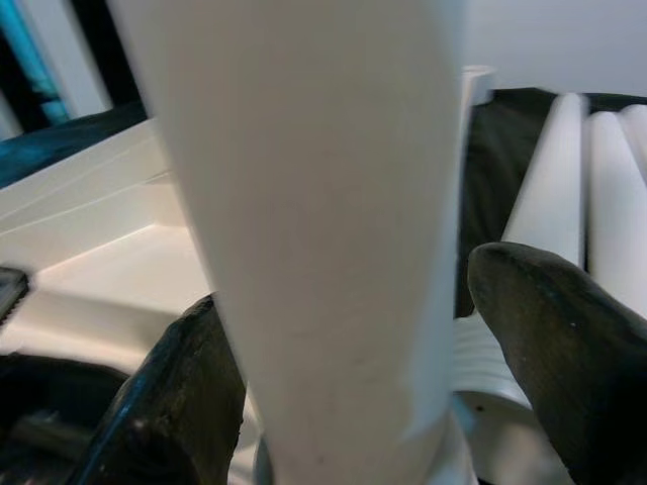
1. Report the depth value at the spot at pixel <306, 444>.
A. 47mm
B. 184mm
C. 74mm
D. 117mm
C
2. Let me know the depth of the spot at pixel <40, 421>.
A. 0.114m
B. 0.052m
A
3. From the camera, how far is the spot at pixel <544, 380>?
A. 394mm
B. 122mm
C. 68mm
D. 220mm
C
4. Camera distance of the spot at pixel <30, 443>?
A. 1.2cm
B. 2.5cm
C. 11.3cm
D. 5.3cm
C
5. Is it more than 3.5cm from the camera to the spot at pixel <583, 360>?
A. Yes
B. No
A
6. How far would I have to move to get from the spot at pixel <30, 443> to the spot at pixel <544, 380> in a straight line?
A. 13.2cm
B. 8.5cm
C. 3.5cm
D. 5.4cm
A
